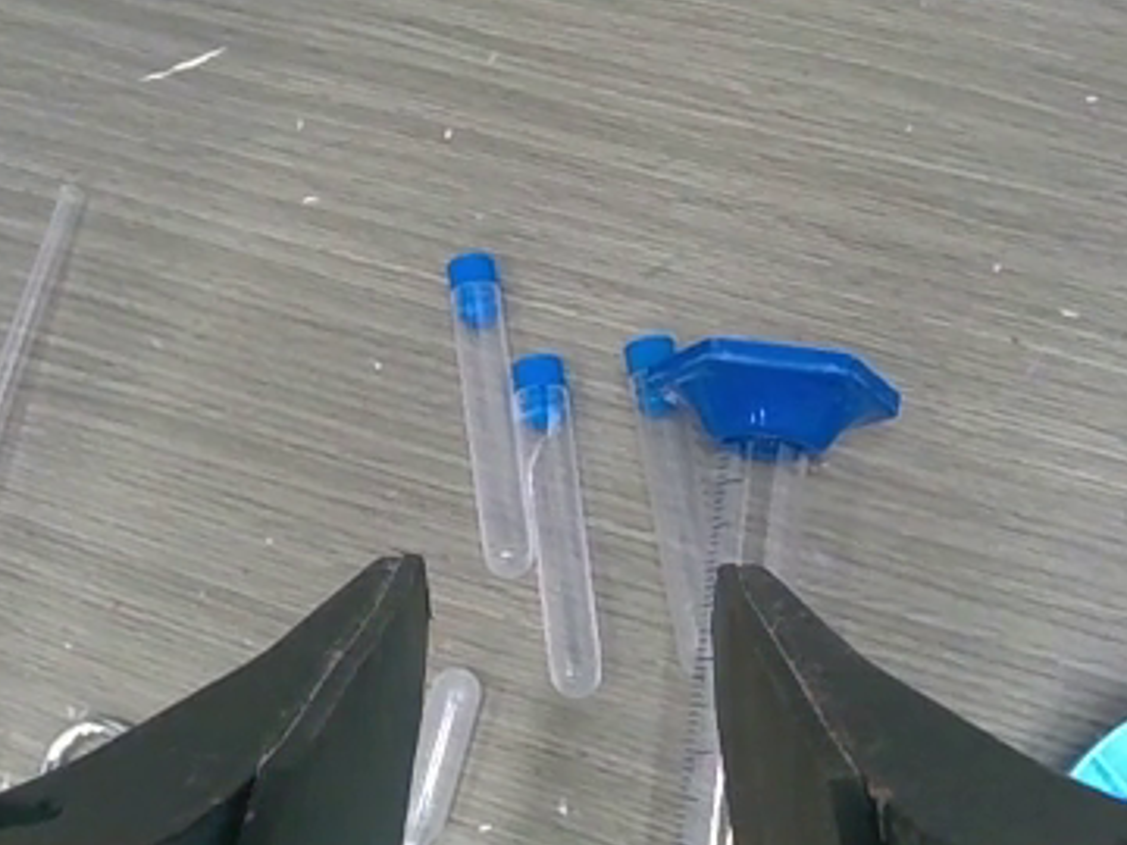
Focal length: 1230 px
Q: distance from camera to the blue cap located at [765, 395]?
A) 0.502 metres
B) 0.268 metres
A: B)
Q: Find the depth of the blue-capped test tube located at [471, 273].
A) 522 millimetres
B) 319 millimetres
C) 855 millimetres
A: B)
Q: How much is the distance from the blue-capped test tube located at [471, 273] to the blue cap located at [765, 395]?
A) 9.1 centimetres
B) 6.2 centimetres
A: A)
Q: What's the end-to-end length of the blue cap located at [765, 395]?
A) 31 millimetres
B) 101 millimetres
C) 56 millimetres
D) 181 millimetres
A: C)
